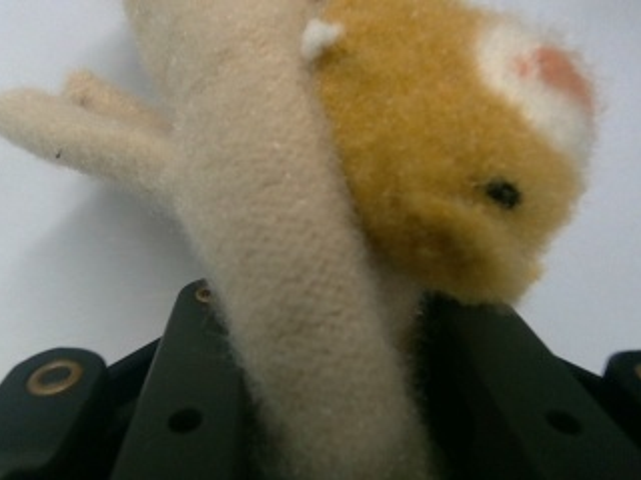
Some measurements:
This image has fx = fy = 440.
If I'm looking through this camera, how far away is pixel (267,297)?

6.4 cm

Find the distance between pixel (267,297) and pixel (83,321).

8.5 cm

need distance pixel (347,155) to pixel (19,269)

11.0 cm

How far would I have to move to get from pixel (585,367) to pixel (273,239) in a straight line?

12.0 cm

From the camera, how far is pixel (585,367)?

13.7 cm

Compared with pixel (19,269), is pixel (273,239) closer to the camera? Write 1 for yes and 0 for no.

1

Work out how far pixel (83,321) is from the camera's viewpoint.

12.1 cm

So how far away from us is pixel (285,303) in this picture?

6.3 cm

